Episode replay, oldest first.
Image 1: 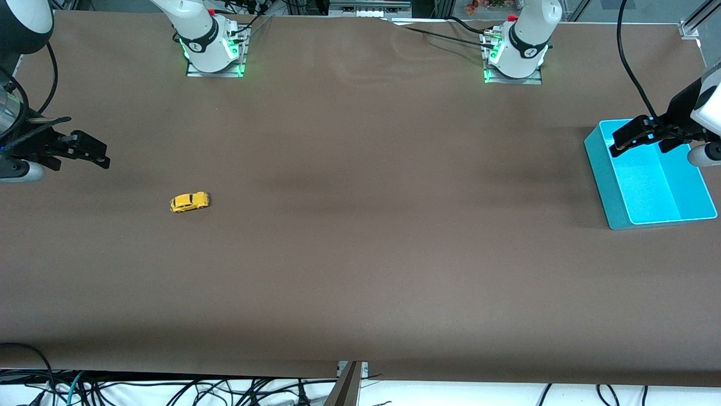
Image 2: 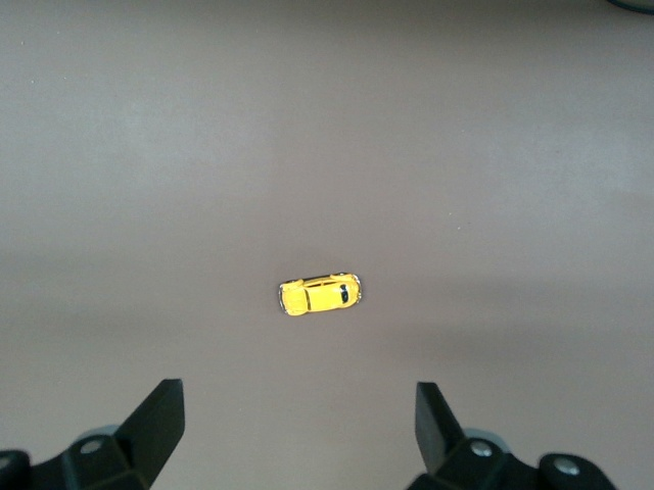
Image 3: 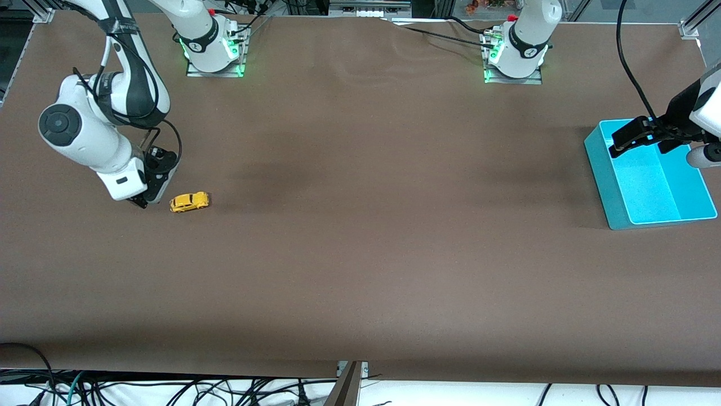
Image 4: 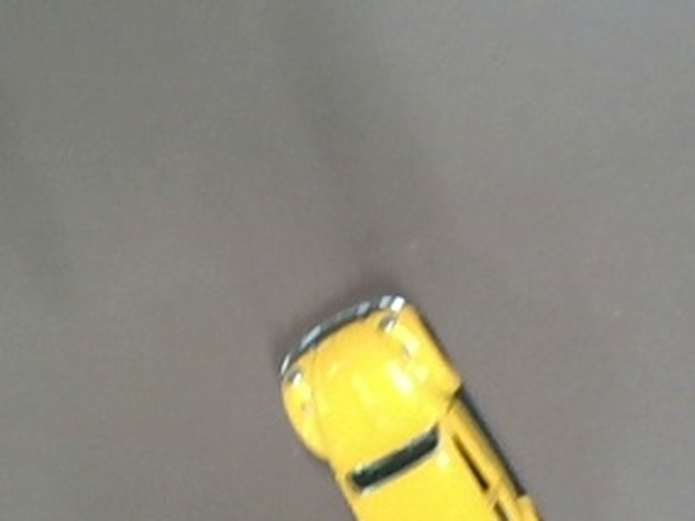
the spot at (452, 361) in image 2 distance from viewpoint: 55.7 cm
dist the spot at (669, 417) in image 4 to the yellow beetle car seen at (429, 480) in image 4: 7.7 cm
